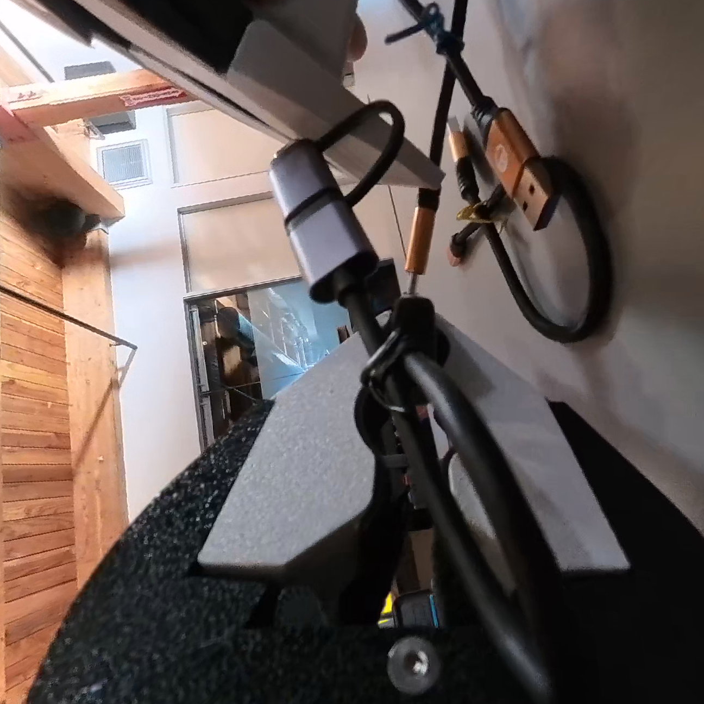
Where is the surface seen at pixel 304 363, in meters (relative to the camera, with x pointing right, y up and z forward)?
(-0.393, -0.130, 4.187)

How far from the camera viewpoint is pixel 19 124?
353.0 cm

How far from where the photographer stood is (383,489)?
0.245 ft

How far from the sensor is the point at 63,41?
4456mm

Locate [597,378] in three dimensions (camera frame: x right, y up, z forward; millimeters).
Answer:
(68, -8, 111)

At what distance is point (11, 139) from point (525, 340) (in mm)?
4542

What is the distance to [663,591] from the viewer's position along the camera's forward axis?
0.179 ft

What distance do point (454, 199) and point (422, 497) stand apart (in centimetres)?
19.2

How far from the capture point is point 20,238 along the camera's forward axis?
4.078 m

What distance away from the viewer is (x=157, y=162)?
485.0 centimetres

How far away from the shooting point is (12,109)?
342.4 centimetres

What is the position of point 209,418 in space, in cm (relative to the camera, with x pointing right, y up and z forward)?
(-123.7, -62.8, 418.8)

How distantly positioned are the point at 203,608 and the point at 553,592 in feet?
0.151

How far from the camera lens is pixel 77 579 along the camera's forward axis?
373.2 centimetres

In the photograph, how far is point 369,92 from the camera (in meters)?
0.460
